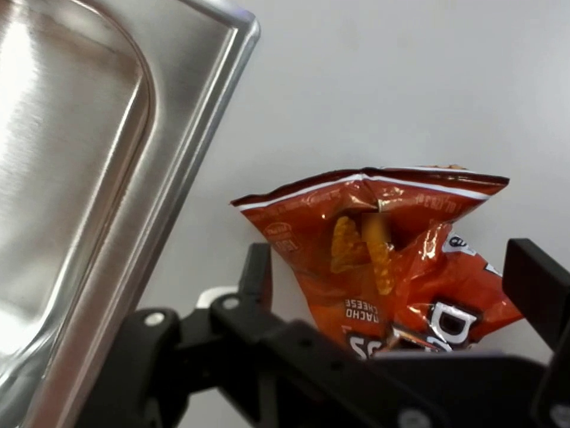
I want to know how far point (380, 172) is from the camera. Give it in cm. No need to be exact.
20 cm.
I want to know how far point (398, 301) is from the camera. Give it in cm. No need to be exact.
22 cm.
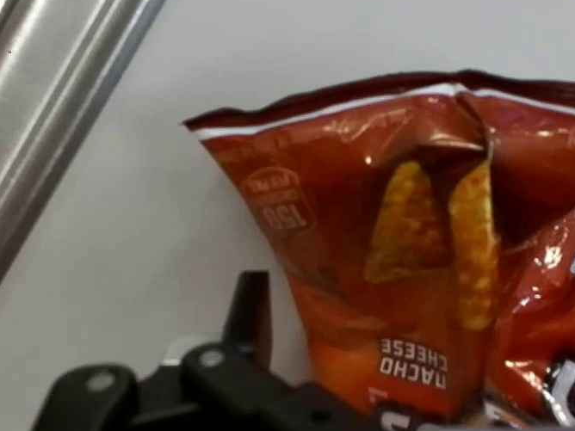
I want to know how far point (120, 196) is from the camera. Give it in cm. No need to be exact.
20 cm.
I want to know how far point (63, 77) is from the camera. Give it in cm. No need to be exact.
19 cm.
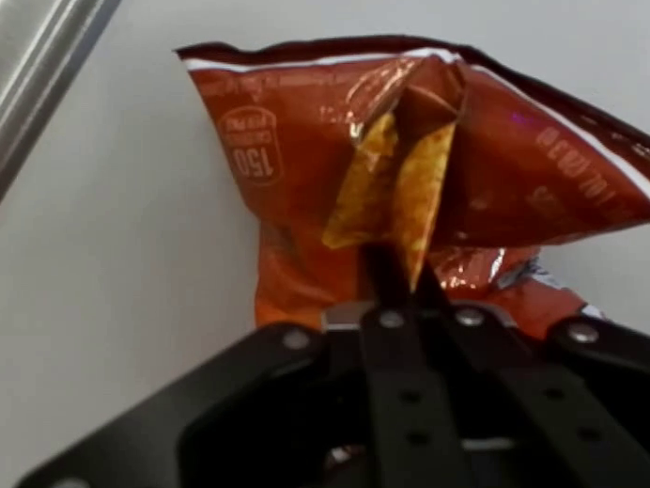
I want to know how far point (69, 113) is from the camera. Give it in cm. No need to be exact.
20 cm.
I want to know how far point (592, 466) is from the camera. Give it in cm. No need to be exact.
9 cm.
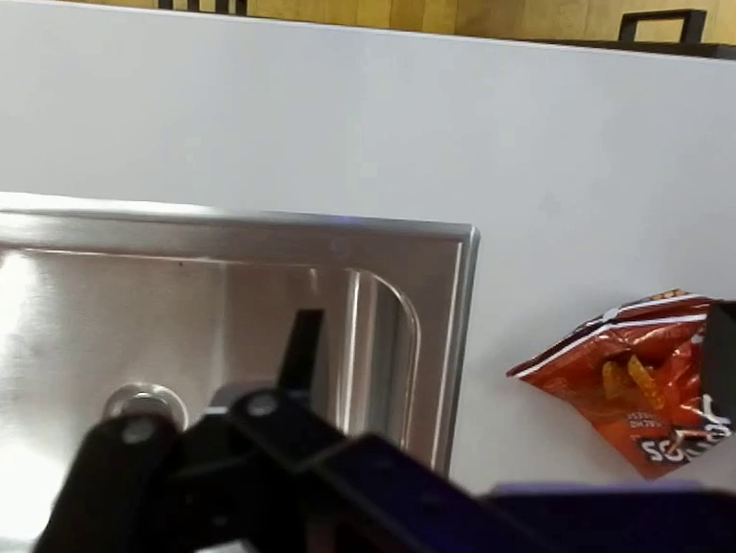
I want to know how far point (333, 11) is from the camera. Give it in cm. No need to be exact.
123 cm.
I want to know how far point (301, 449) is from the camera. Give it in cm. No need to be exact.
10 cm.
